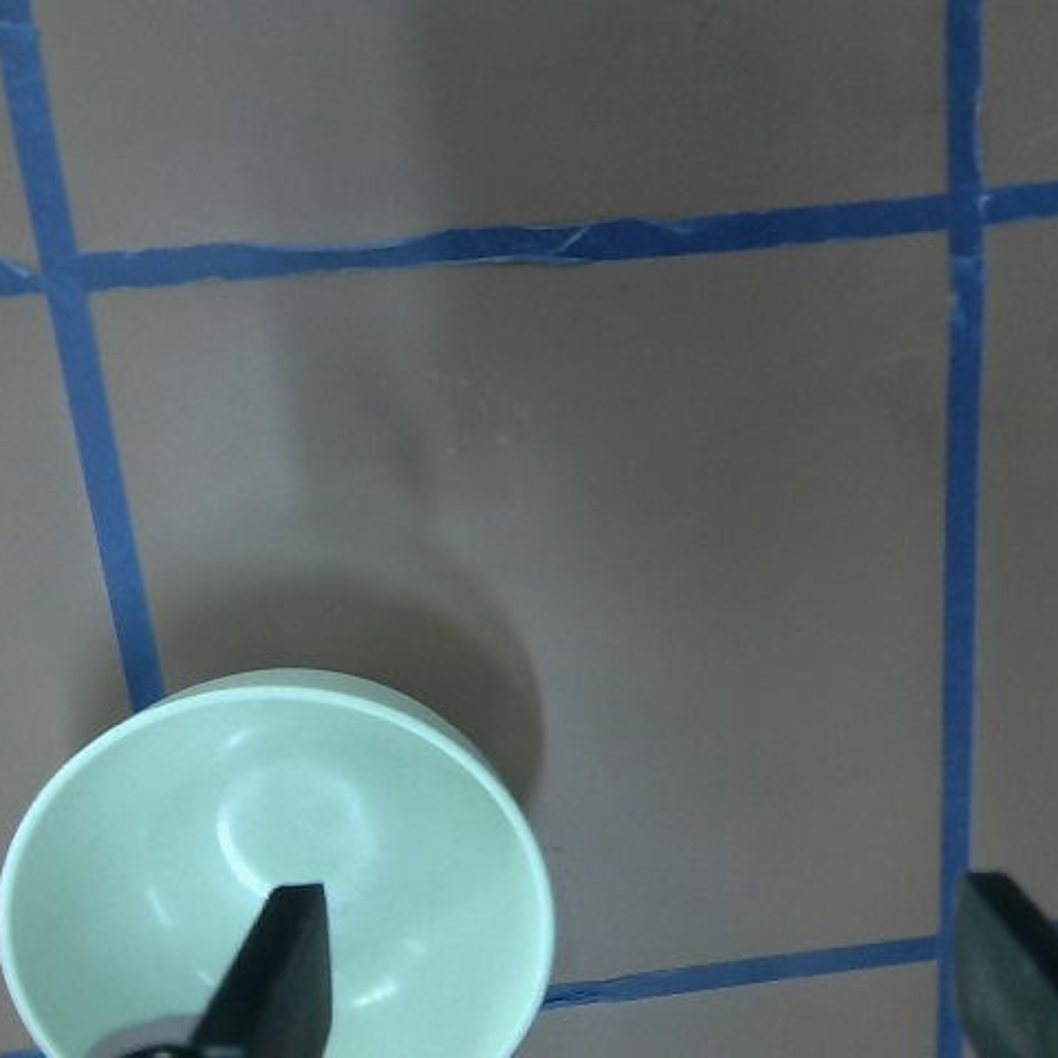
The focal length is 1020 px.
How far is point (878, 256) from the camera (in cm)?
28.3
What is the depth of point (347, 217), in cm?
26.6
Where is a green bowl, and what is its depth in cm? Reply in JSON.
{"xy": [371, 862], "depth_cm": 30.5}
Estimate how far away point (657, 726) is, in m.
0.313
